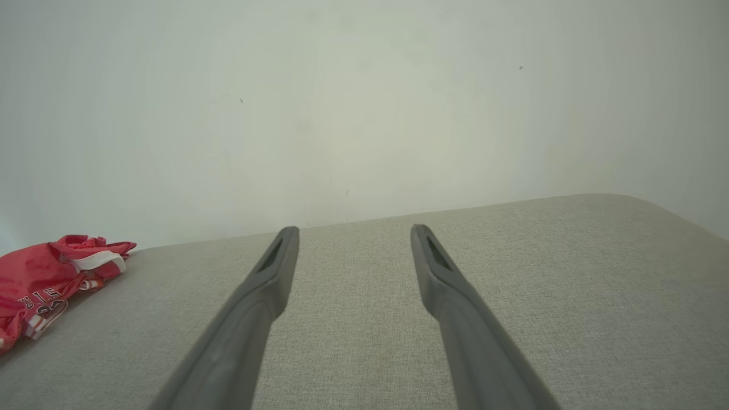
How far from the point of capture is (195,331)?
0.990 feet

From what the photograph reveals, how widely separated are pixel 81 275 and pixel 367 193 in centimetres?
53.9

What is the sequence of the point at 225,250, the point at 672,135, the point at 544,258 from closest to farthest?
the point at 544,258 < the point at 225,250 < the point at 672,135

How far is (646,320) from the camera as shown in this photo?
21.8cm

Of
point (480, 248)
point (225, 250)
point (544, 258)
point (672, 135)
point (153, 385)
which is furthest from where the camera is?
point (672, 135)

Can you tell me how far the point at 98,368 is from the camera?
0.922 ft

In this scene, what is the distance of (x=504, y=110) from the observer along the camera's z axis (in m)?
0.575

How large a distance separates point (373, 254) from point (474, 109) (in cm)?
41.2

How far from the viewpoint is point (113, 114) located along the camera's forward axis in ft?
2.170

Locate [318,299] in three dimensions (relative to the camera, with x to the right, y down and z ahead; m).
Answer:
(-0.052, 0.082, 0.311)

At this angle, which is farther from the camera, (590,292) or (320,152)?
(320,152)

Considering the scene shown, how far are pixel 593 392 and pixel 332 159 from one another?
0.589 meters

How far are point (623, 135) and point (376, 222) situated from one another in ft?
1.852

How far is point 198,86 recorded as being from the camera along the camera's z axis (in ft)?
2.012

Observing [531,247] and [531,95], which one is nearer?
[531,247]

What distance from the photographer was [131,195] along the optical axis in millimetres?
751

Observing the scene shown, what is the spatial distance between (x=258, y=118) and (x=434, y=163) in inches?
16.23

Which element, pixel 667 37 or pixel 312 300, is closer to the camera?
pixel 312 300

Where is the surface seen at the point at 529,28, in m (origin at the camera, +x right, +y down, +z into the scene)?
(0.313, -0.376, 0.514)

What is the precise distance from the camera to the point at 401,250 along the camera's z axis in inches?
14.67

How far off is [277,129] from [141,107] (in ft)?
1.102

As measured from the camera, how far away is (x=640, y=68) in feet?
1.694

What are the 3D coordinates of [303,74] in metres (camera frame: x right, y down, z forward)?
(-0.128, -0.319, 0.583)
